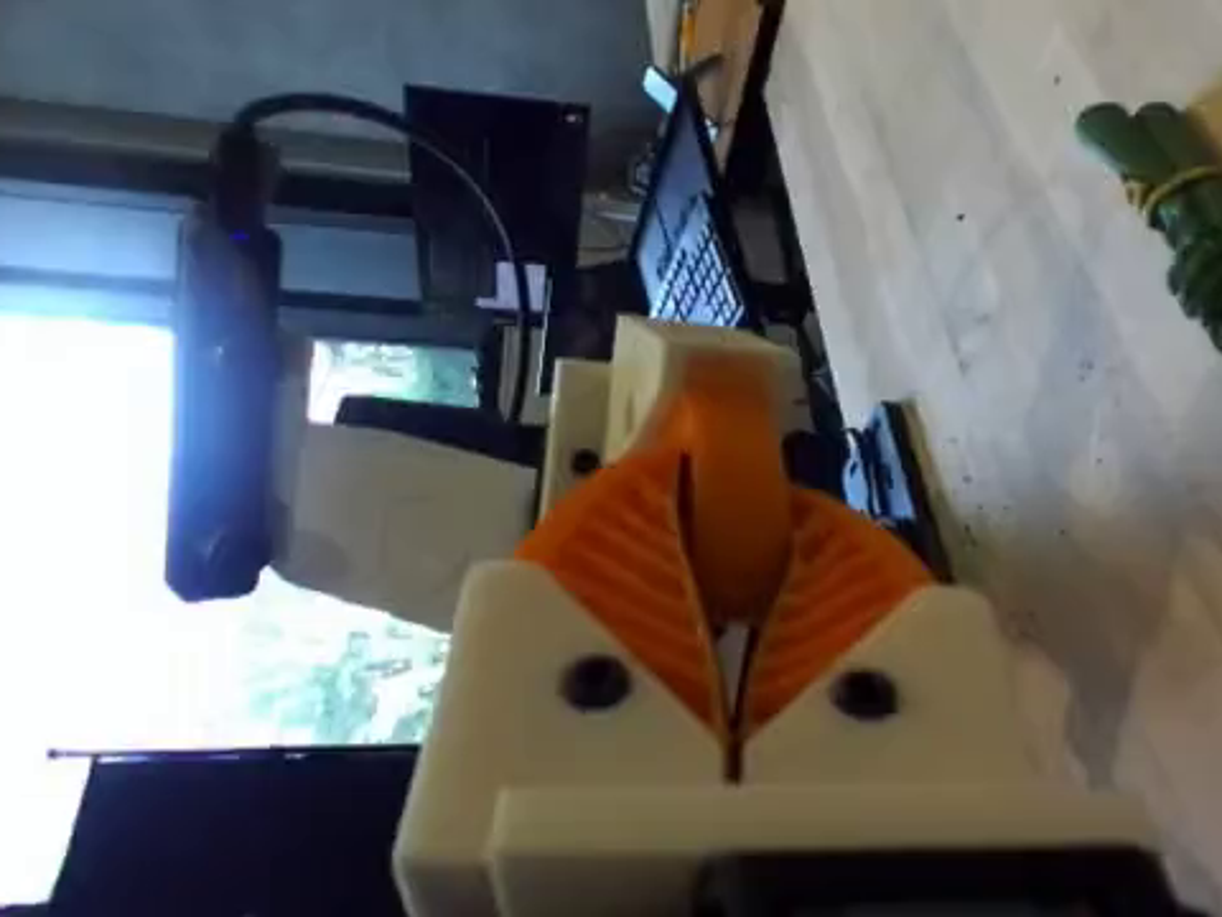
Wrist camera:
Prompt: What's the grasp width for the small black screw at (599, 676) (m)? Return JSON.
Response: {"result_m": 0.010}

Prompt: what depth is the small black screw at (599, 676) at
(Unit: m) Return JSON.
Response: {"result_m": 0.149}

